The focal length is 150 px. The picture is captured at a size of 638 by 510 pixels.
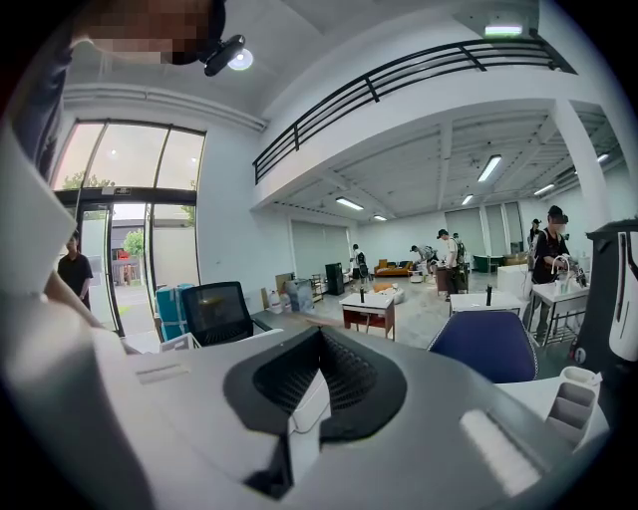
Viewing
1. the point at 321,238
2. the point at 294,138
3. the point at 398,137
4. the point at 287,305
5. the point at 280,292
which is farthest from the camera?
the point at 321,238

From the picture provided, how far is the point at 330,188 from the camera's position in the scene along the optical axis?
126.92 inches

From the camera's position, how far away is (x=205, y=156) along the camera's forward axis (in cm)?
248.2

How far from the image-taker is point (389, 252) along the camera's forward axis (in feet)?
20.353

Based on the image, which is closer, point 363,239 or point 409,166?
point 409,166

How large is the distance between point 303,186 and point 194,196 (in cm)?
233.4

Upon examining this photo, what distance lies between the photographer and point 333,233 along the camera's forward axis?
18.637 feet

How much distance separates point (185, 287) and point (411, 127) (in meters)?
3.257

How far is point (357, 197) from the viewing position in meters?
3.735

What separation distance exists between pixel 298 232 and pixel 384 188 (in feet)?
8.631

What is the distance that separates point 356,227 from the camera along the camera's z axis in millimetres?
6865

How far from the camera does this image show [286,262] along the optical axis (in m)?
3.912

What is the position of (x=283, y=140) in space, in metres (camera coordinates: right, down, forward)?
(-0.742, -2.228, 2.532)

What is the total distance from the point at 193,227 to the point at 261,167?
2011 mm

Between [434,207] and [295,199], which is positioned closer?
[295,199]

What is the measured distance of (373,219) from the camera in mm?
6224

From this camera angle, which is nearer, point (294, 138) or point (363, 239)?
point (294, 138)

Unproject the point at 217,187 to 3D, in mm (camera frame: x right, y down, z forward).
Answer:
(-2216, -1404, 2708)

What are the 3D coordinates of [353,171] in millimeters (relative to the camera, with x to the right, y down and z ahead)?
(600, -1507, 2554)

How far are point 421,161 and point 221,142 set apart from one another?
431.2 centimetres

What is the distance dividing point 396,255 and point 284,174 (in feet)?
18.016

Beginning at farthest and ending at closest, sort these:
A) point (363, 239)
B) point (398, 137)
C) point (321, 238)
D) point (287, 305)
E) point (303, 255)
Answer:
1. point (363, 239)
2. point (321, 238)
3. point (303, 255)
4. point (287, 305)
5. point (398, 137)

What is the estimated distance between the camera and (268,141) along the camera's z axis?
10.299 feet
